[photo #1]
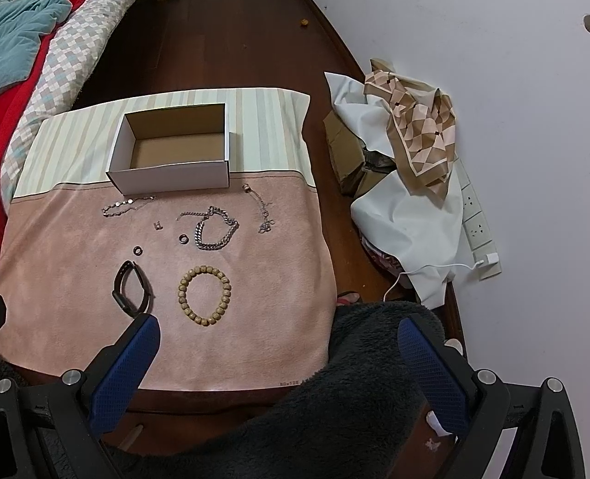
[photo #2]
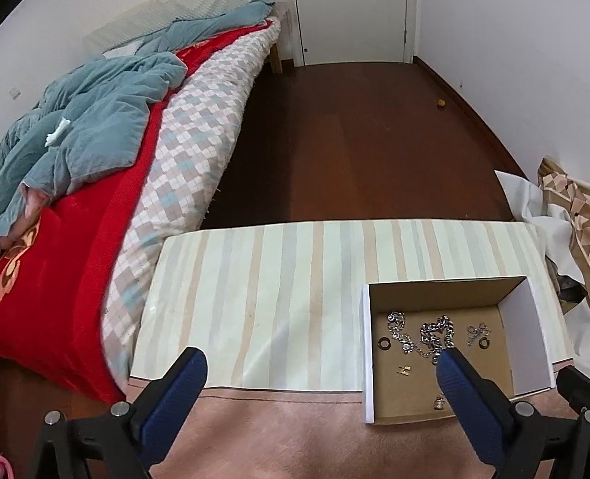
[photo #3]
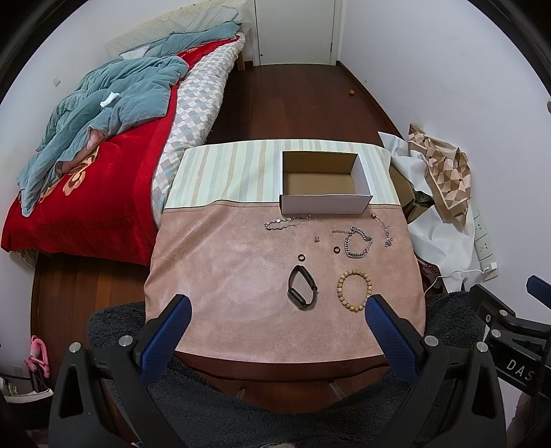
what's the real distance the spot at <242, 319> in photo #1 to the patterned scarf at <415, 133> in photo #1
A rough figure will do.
About 730 millimeters.
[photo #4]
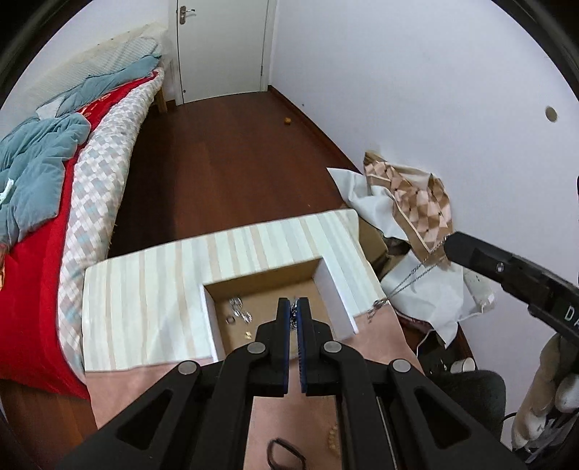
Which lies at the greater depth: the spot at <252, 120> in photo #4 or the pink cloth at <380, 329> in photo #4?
I think the spot at <252, 120> in photo #4.
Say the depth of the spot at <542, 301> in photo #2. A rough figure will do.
Estimated at 254 millimeters.
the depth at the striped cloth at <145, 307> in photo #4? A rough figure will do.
I'd say 308 millimeters.
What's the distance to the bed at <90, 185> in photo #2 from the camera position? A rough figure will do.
Depth: 472 millimeters.
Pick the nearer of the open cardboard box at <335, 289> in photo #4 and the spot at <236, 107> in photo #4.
Closer: the open cardboard box at <335, 289> in photo #4
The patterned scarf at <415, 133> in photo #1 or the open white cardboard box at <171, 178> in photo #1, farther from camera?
Looks like the patterned scarf.
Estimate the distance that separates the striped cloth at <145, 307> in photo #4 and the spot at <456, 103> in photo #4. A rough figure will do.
Close to 1033 millimeters.
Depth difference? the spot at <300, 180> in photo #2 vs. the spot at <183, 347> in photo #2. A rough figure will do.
Close to 794 millimeters.
